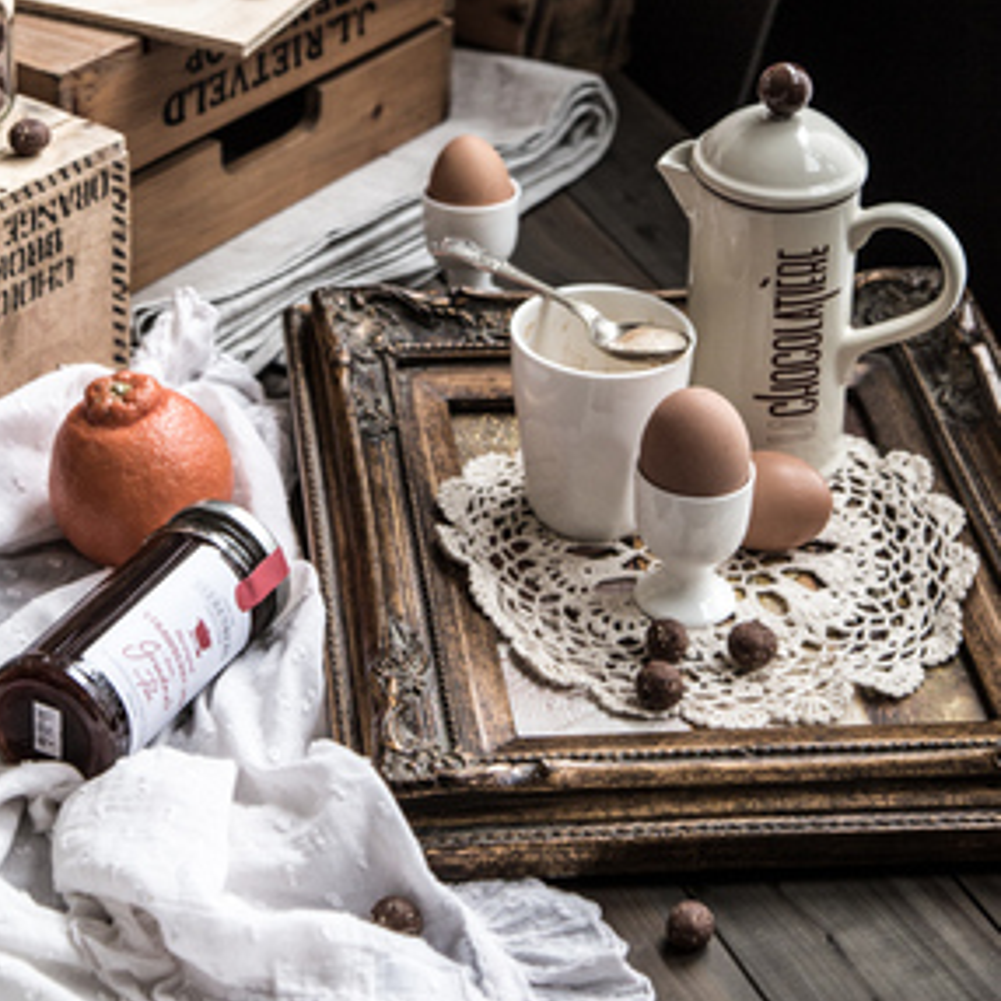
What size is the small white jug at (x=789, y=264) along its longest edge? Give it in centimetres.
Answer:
17 centimeters.
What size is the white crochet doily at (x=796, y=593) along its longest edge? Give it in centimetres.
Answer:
20 centimeters.
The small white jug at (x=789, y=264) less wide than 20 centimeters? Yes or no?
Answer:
Yes.
